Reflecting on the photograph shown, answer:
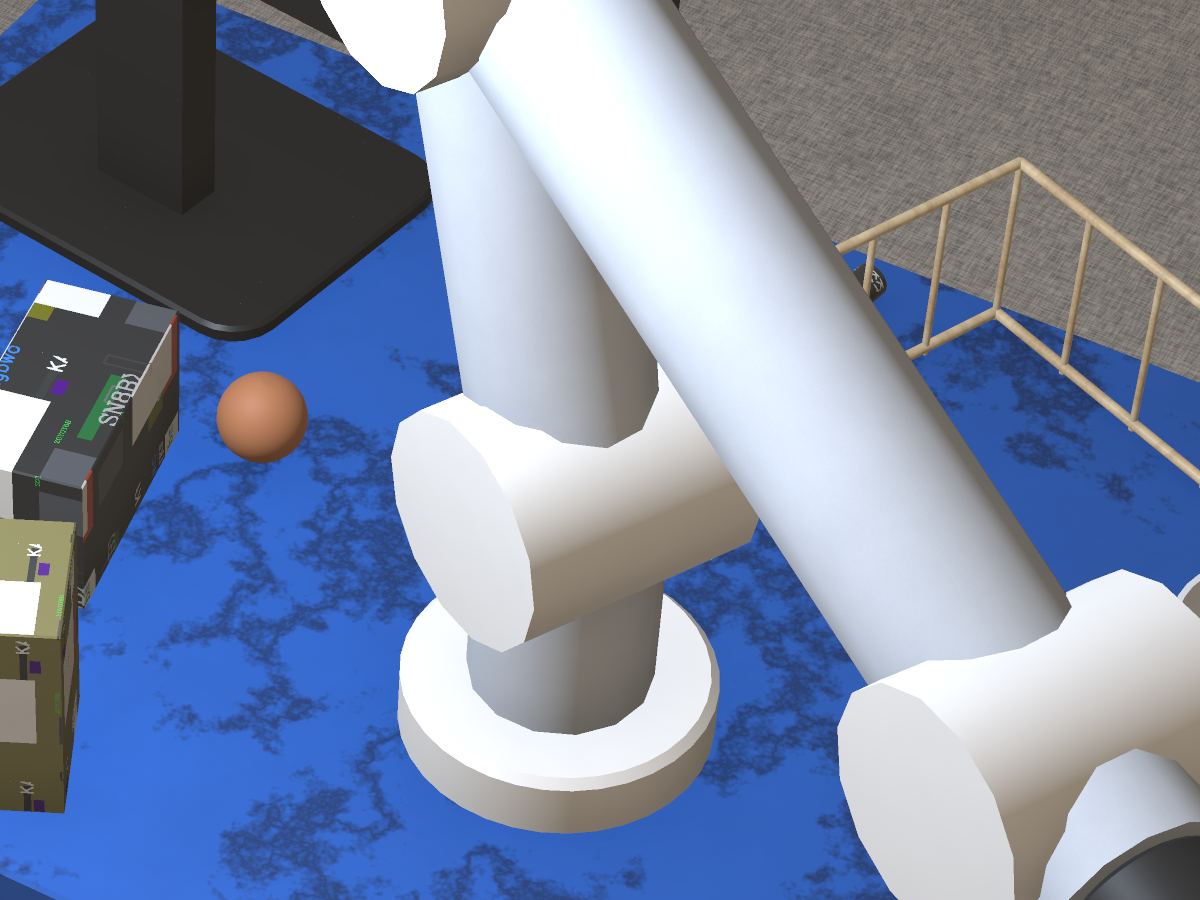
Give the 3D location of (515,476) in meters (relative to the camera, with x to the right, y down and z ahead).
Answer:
(-0.034, 0.011, 1.815)

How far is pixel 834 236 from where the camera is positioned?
3228 mm

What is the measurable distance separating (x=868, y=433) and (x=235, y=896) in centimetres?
38.9

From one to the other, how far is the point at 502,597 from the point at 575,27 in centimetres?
26.1

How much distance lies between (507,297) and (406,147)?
48.2 cm

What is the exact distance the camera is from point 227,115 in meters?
2.264

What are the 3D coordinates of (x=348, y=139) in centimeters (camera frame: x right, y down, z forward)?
(-12.7, -15.7, 225.7)

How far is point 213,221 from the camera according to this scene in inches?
86.73

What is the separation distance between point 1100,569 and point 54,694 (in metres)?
0.508

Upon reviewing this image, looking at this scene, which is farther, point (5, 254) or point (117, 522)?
point (5, 254)

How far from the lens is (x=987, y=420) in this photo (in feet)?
7.047

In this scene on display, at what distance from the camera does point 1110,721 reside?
5.390 feet

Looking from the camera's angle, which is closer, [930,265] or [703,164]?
[703,164]

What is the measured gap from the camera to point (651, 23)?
5.653 feet

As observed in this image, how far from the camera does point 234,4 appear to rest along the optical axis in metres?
3.382

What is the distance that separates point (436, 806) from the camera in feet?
6.368

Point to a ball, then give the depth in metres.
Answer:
[262, 417], 2.063 metres

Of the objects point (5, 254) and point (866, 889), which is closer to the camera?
point (866, 889)
